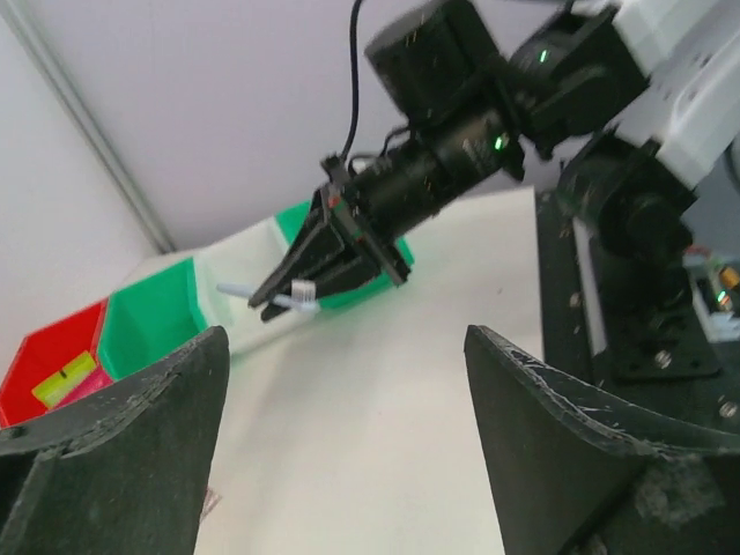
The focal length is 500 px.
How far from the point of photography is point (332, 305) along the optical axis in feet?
1.894

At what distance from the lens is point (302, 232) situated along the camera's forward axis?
341mm

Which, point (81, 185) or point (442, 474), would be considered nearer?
point (442, 474)

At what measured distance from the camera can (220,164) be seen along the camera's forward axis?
0.840m

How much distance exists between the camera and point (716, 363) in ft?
1.204

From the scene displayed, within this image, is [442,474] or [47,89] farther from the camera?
[47,89]

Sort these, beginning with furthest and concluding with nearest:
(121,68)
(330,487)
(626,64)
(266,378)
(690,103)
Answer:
(121,68) → (266,378) → (330,487) → (690,103) → (626,64)

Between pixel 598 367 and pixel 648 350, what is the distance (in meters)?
0.038

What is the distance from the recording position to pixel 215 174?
0.852 m

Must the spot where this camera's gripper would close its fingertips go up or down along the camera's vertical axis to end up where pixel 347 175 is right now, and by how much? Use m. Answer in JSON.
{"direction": "up", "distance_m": 0.090}

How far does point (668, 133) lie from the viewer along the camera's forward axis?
34.3cm

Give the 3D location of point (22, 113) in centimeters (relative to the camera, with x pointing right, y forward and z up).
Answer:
(-53.3, 73.6, 25.0)

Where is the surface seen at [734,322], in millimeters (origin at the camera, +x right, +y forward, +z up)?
(288, 400, -35)

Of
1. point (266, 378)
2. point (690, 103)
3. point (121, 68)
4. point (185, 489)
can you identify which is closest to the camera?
point (185, 489)

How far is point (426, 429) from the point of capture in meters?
0.414

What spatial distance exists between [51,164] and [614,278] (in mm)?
816

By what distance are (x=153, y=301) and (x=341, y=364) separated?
12.20 inches

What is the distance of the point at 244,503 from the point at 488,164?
0.330m

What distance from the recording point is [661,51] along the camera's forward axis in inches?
12.16

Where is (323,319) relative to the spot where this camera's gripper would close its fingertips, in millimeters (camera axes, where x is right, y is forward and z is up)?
(-49, 438, -32)

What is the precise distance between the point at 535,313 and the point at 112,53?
73.5 centimetres

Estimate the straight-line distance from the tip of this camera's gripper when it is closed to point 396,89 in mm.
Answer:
213

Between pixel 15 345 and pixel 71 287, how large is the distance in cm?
12.5

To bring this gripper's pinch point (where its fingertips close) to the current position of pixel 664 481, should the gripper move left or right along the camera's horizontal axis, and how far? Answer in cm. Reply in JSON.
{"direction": "right", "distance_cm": 4.0}

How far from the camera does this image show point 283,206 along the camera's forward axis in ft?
2.824

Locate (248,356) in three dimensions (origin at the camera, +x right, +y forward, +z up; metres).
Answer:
(-0.143, 0.575, -0.092)

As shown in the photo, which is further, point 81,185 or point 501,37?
point 81,185
